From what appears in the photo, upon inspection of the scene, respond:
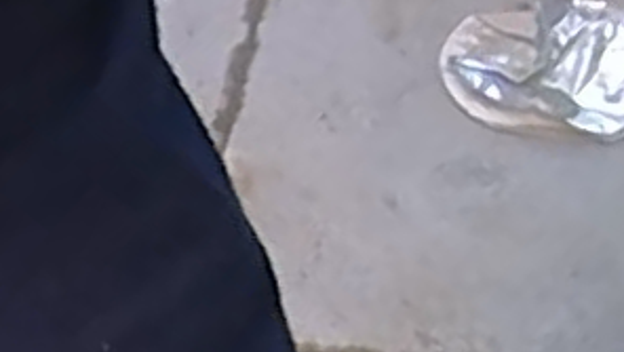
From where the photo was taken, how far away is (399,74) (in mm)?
1214

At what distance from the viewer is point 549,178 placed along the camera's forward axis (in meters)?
1.104

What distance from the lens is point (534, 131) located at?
1.145 metres

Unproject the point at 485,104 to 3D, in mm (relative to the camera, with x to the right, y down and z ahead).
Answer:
(167, -69, 1168)

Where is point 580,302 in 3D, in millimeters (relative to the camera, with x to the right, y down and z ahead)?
(224, 105, 1009)

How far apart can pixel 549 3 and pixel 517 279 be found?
1.098ft

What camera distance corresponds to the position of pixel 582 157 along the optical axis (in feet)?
3.650

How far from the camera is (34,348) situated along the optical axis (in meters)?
0.185

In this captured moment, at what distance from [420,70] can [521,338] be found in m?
0.332

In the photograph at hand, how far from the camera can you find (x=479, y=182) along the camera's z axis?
1.102 meters

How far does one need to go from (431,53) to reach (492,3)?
0.107 metres

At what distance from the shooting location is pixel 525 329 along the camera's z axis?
99.3 centimetres

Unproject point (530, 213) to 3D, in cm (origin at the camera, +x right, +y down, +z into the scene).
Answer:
(19.3, 3.4, 107.5)

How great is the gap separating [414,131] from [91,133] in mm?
983

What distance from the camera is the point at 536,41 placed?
1209 mm

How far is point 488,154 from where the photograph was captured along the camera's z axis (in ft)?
3.701
